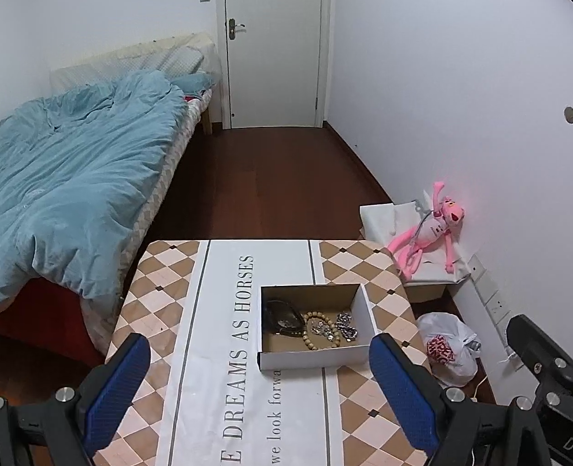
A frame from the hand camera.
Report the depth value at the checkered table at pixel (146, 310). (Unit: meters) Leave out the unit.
0.472
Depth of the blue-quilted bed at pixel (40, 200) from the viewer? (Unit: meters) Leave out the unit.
0.450
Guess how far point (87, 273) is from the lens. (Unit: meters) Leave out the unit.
0.438
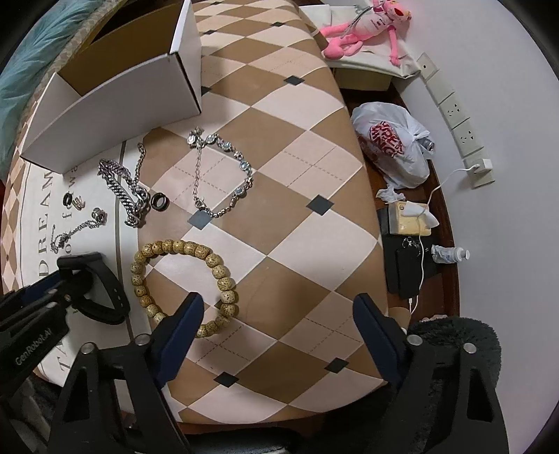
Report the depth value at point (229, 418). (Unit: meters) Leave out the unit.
0.131
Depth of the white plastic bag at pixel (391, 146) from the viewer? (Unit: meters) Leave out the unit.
0.458
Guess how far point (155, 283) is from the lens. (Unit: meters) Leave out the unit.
0.138
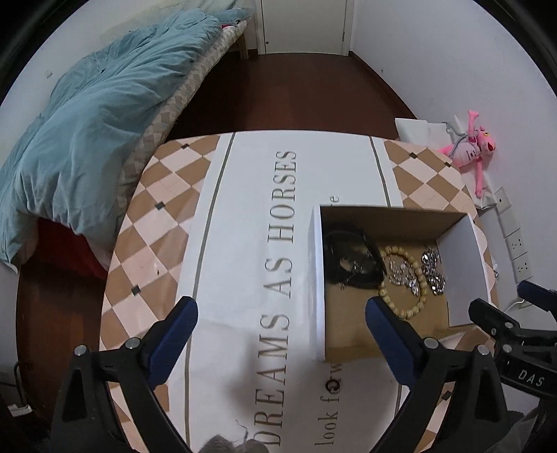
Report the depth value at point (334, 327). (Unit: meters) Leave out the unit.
0.195
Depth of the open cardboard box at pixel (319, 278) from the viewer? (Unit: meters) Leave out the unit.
0.147
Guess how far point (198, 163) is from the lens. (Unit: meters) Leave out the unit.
0.295
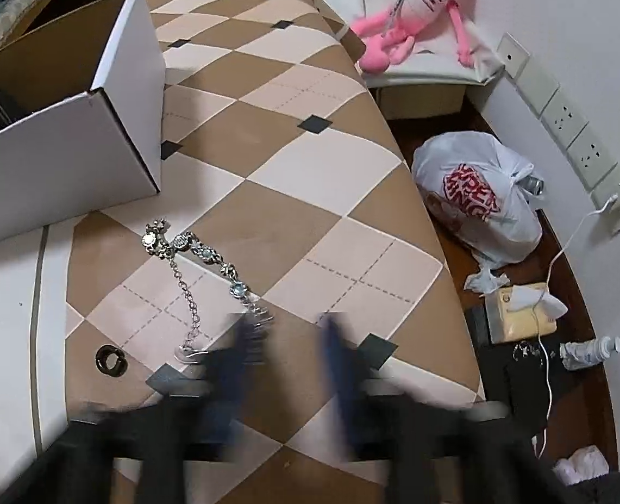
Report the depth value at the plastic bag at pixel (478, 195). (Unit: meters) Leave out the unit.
0.488
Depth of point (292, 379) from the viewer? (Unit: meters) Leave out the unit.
0.124
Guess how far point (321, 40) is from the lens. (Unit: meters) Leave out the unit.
0.212
